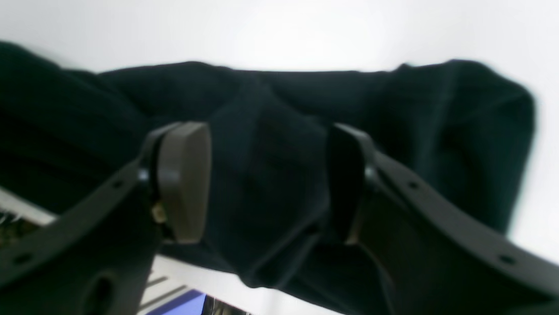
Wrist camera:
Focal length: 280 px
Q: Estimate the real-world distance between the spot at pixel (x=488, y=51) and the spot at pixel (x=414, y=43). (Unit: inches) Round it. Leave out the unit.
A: 2
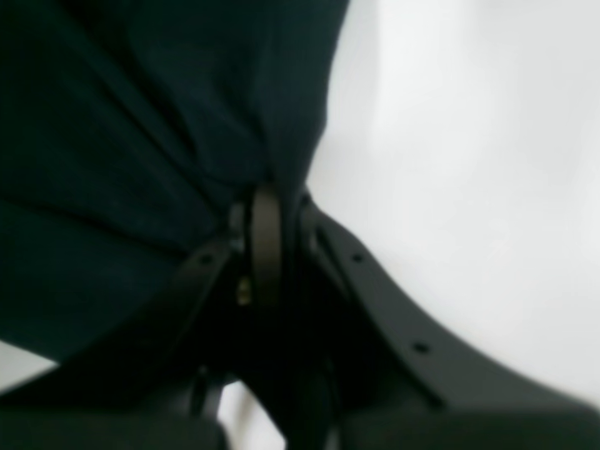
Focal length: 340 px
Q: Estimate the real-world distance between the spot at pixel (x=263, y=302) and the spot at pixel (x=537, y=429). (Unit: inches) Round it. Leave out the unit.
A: 3
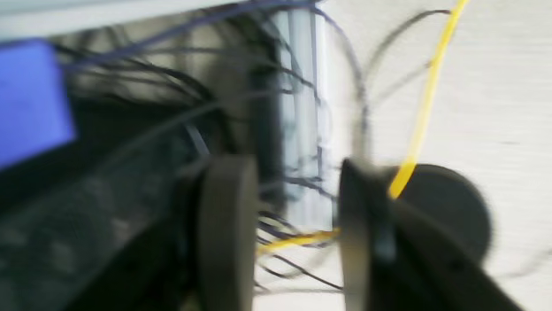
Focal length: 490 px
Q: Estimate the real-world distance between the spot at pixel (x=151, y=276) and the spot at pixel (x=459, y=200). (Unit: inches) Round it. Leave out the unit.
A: 26
